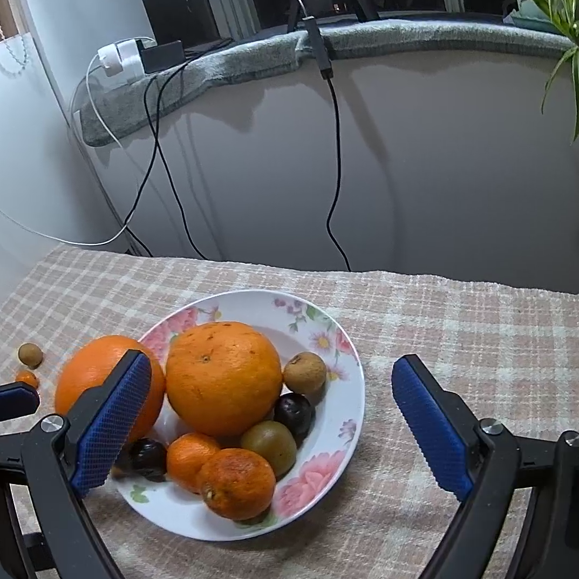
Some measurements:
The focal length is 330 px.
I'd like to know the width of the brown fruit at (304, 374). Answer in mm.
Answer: 26 millimeters.
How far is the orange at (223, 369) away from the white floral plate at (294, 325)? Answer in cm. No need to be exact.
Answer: 7 centimeters.
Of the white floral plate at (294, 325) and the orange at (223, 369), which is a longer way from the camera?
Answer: The white floral plate.
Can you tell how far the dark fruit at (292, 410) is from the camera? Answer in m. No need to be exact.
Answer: 0.18 meters.
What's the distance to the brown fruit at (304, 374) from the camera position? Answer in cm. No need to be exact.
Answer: 18 centimeters.
